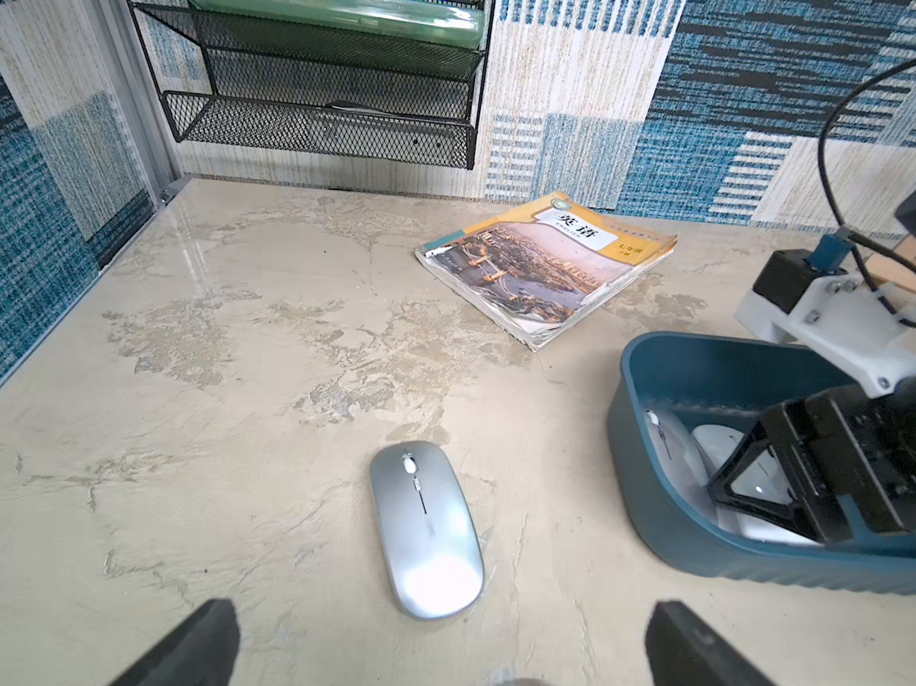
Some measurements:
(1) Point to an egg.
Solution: Egg not visible
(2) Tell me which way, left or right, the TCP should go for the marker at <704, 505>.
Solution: No marker in this image
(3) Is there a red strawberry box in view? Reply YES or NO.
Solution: NO
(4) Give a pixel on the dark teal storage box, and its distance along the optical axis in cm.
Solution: <721, 556>, 23.5 cm
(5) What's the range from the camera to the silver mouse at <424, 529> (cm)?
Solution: 25.4 cm
